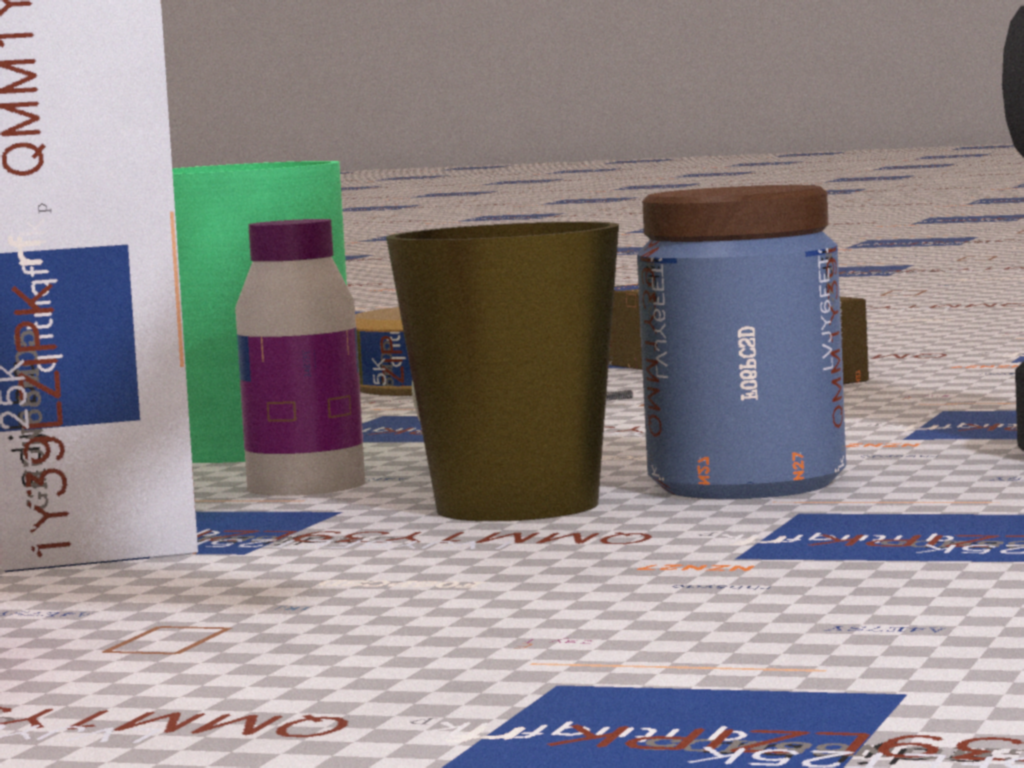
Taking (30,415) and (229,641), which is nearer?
(229,641)

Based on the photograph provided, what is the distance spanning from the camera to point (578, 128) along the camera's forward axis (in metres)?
4.041

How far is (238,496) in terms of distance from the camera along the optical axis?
3.296 feet

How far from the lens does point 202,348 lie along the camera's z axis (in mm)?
1090

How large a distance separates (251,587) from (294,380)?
0.180 metres

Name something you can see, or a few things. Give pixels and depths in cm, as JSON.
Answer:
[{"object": "cup", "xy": [509, 362], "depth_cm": 90.5}, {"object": "jar", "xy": [741, 342], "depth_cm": 92.5}]

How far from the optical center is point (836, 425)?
0.946m

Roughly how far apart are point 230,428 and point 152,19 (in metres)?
0.260

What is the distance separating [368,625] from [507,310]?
172 mm

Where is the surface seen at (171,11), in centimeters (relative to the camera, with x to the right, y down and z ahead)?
(-51.4, -56.3, 423.3)

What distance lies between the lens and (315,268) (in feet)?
3.277

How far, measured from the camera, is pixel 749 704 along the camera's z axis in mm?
644

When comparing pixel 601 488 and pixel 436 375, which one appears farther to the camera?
pixel 601 488

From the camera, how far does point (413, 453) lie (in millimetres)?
1091

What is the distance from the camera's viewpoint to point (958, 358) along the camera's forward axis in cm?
131.3

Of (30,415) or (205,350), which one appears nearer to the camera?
(30,415)

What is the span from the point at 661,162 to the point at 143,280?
9.833 ft

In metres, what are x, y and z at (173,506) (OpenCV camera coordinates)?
(-0.107, 0.039, 0.883)
